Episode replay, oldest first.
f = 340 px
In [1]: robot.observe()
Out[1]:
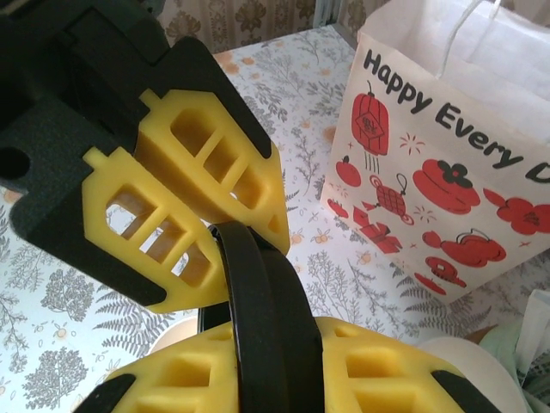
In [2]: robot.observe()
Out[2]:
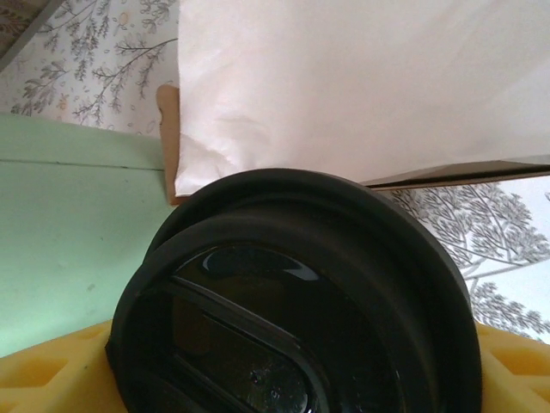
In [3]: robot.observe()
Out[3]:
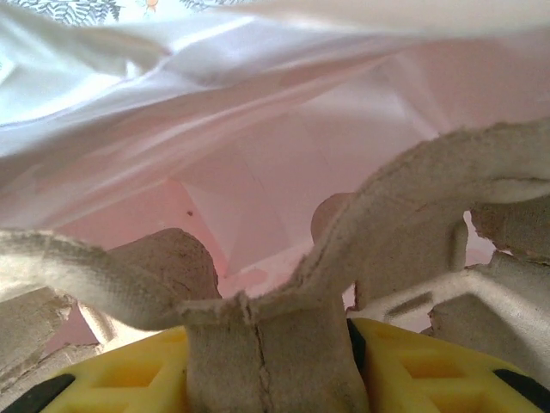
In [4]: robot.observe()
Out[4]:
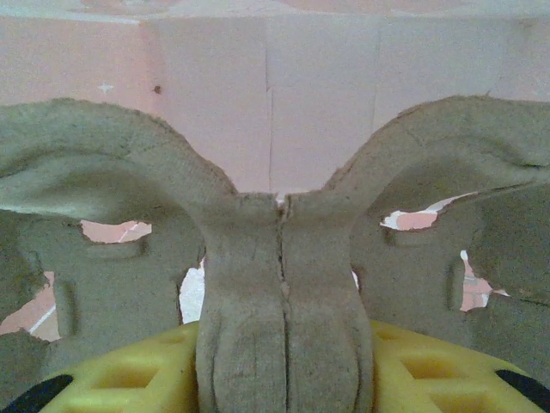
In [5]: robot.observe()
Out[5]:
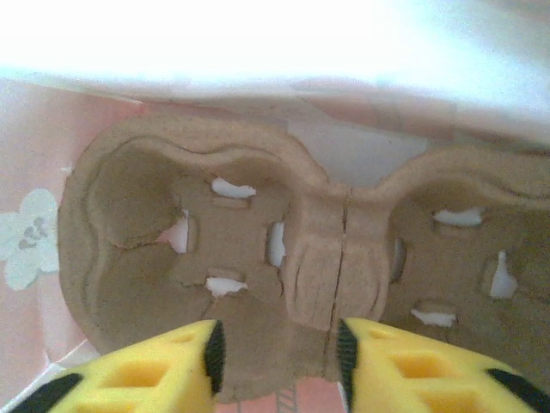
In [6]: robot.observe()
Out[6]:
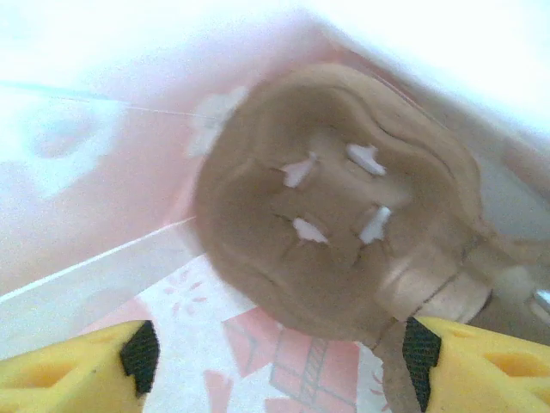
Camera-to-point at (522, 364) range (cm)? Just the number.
7.1

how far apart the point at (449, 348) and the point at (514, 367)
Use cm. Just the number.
1.3

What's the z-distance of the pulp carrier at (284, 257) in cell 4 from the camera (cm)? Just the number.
6.8

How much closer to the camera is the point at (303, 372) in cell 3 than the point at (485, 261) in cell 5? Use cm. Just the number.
9.7

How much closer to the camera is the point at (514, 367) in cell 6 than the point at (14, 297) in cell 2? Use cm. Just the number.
3.5

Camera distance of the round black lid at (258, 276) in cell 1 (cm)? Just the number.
7.7

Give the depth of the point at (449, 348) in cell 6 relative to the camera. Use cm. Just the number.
7.6

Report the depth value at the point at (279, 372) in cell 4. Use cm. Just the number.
6.2

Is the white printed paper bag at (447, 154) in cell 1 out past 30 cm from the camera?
Nope.

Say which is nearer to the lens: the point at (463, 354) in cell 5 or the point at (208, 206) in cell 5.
point at (463, 354) in cell 5

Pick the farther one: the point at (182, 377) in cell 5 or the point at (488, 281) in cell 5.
point at (488, 281) in cell 5

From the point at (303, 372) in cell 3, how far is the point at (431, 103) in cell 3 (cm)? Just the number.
27.5

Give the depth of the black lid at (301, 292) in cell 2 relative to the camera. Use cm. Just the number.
6.6

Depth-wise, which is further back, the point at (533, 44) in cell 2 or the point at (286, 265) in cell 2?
point at (533, 44) in cell 2

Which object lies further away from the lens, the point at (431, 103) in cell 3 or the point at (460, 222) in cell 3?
point at (431, 103) in cell 3

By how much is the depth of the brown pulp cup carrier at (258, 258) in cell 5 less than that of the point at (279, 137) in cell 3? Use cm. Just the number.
13.4

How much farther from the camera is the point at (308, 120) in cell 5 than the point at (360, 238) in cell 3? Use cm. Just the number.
9.9

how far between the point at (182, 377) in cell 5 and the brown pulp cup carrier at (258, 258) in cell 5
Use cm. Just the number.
11.2

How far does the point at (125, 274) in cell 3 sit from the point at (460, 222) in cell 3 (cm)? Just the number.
9.1

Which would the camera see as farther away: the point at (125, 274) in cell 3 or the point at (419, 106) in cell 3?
point at (419, 106) in cell 3

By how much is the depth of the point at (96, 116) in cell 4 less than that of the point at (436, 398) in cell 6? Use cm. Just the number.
2.1

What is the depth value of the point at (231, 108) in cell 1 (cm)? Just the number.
9.1

